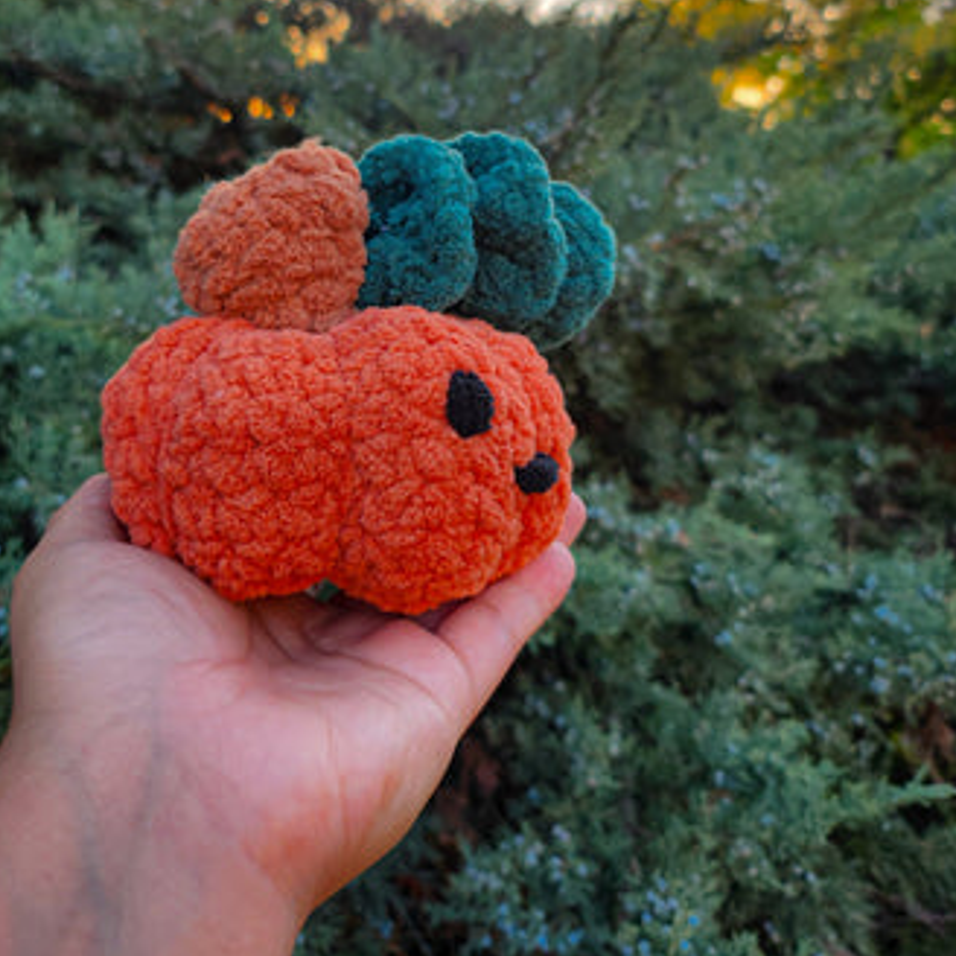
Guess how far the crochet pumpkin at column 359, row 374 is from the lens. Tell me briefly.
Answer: Maybe 17.8 cm.
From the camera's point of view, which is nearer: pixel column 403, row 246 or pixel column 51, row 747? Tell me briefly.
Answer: Pixel column 51, row 747 is closer.
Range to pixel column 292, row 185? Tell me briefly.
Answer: Its depth is about 18.7 cm.
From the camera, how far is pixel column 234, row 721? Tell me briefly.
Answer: The camera is 16.6 cm from pixel column 234, row 721.
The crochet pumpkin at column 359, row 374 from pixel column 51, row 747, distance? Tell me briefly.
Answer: roughly 8.5 cm
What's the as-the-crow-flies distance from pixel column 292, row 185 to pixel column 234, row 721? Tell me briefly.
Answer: About 10.5 cm, straight-line.
